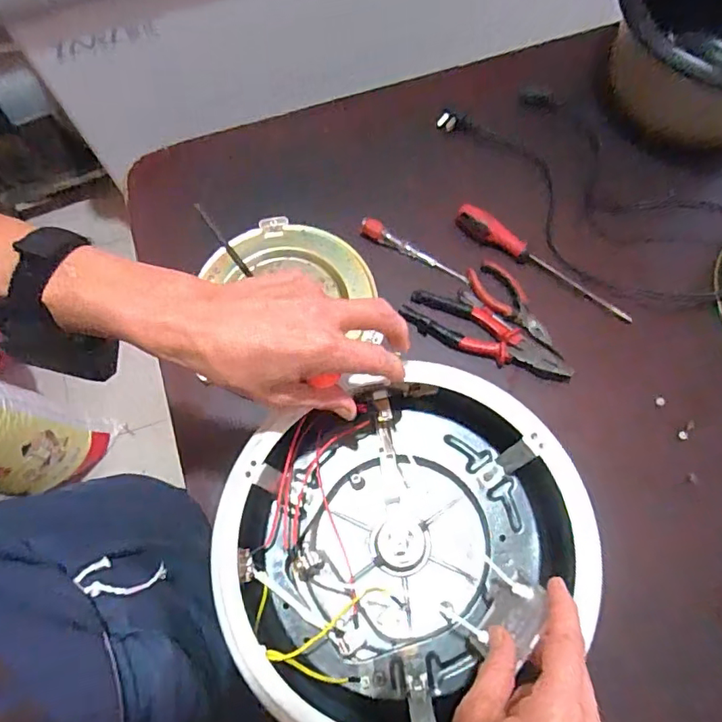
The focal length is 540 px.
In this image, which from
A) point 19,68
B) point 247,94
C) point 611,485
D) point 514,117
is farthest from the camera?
point 19,68

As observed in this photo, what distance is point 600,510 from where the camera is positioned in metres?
0.610

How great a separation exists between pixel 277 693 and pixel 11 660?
169 mm

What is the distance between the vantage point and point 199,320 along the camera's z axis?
13.32 inches

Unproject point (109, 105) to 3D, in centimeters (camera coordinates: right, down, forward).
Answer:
(-54.8, -55.5, 116.7)

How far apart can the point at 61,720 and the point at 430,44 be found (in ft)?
4.256

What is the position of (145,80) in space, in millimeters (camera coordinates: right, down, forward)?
(-442, -575, 1102)

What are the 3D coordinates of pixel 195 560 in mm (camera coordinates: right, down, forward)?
(-148, 178, 479)

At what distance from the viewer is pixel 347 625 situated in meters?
0.428

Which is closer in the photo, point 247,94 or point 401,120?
point 401,120

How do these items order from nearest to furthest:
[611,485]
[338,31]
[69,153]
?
[611,485] < [338,31] < [69,153]

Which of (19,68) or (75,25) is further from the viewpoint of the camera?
(19,68)

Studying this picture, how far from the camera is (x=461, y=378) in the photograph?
1.417 feet

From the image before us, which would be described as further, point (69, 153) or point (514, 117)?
point (69, 153)

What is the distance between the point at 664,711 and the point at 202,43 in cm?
124.9

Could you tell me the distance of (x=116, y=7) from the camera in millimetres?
939

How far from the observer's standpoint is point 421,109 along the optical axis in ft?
2.461

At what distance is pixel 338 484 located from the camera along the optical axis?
47.1cm

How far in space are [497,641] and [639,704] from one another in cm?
32.4

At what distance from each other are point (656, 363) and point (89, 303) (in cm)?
59.9

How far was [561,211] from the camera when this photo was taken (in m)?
0.749

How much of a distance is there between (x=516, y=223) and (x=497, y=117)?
14.9 cm

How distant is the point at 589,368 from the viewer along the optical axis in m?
0.639
